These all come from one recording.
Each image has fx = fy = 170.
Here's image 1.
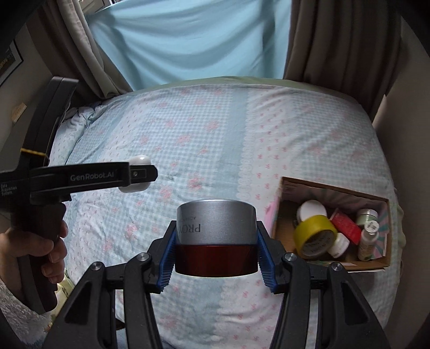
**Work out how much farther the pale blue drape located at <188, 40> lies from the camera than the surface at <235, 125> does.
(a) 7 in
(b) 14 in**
a

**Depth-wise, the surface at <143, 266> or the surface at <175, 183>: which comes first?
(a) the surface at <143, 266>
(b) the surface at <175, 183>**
a

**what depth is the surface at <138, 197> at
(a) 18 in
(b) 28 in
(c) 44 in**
a

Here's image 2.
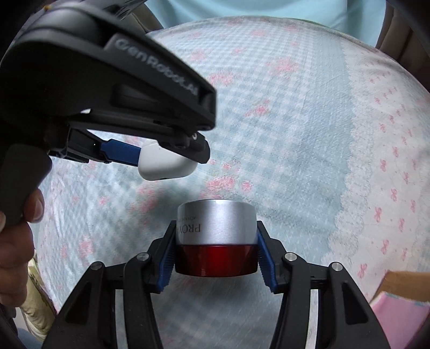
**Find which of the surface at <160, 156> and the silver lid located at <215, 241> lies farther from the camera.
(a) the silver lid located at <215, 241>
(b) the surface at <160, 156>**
b

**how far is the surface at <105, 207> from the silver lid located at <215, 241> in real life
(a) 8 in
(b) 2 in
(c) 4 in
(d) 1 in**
a

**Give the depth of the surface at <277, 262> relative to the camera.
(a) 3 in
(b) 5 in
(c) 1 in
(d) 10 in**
a

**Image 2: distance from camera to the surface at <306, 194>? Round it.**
5 in.

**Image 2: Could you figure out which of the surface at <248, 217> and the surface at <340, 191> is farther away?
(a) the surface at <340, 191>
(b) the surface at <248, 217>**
a

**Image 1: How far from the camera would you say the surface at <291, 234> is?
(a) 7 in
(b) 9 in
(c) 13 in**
c

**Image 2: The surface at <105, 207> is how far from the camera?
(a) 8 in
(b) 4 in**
a

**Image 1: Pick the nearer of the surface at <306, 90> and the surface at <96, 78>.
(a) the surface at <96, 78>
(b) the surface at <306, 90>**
b

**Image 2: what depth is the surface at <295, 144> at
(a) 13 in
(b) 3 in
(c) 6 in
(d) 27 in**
c

